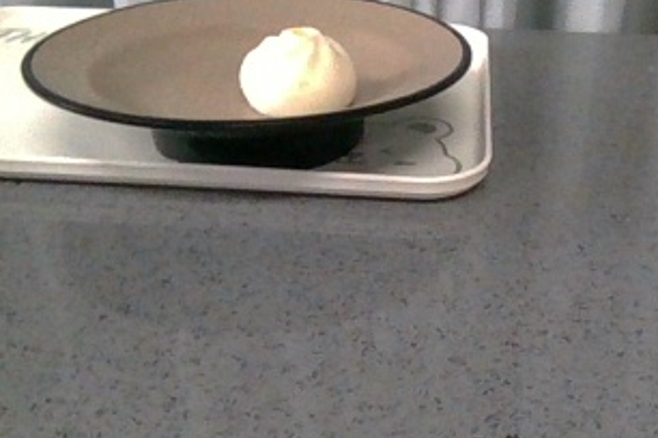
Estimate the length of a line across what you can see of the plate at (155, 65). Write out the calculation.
True size ≈ 21.6 cm
Opposite edges: (24, 64), (467, 64)
Apparent size = 467 - 24 = 443 px
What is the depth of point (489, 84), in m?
0.56
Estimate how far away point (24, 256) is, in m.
0.36
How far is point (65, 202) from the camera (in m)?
0.40
